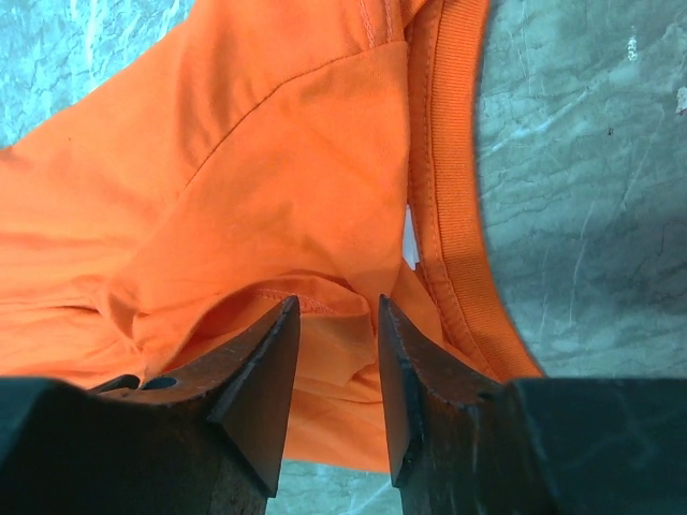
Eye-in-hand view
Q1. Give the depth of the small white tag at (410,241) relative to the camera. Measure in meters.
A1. 0.179 m

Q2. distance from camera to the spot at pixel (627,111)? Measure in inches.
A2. 5.5 in

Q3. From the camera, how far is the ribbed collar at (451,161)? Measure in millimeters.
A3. 165 mm

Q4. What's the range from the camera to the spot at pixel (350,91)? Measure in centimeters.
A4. 14.8 cm

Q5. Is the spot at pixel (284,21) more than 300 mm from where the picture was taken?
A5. no

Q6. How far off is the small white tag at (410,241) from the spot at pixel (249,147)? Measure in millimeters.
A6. 80 mm

